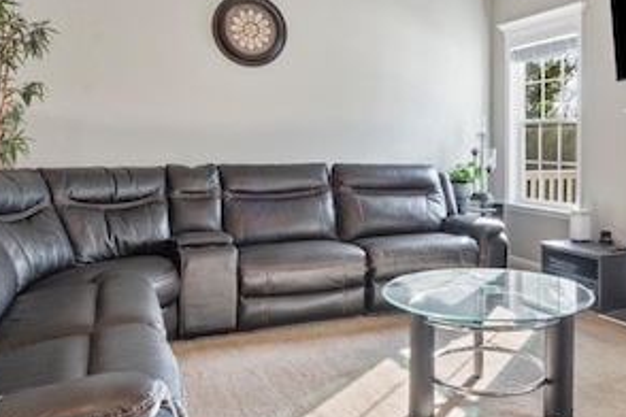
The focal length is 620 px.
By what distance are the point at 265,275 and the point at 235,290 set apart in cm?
19

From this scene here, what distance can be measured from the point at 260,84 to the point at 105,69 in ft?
3.54

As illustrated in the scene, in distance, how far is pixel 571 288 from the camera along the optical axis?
108 inches

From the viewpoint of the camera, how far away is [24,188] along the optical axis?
12.2 feet

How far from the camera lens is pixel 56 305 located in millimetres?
2732

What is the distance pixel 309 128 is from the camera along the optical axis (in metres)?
5.04

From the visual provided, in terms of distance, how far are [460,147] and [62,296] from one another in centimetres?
367

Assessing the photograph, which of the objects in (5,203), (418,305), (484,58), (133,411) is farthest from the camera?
(484,58)

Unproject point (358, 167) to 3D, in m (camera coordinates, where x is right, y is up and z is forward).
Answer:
(0.37, 0.33, 4.75)

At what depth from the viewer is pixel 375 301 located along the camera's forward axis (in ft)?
13.4

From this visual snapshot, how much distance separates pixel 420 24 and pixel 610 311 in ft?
9.36

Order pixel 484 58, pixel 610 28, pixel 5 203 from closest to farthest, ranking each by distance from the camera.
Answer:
pixel 5 203 < pixel 610 28 < pixel 484 58

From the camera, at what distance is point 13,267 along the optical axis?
3050 millimetres

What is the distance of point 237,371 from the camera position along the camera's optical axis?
10.6 feet

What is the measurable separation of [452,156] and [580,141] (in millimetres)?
1264

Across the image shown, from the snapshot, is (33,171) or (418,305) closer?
(418,305)

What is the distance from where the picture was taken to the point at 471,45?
5.45m

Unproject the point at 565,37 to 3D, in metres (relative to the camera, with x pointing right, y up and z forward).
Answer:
(2.00, 1.36, 4.59)

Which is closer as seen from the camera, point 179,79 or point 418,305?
point 418,305

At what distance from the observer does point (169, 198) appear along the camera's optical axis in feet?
14.1

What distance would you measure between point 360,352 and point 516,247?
2469 millimetres

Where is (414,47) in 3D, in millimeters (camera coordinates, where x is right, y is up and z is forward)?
(895, 1407, 5265)

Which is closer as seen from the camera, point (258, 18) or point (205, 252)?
point (205, 252)
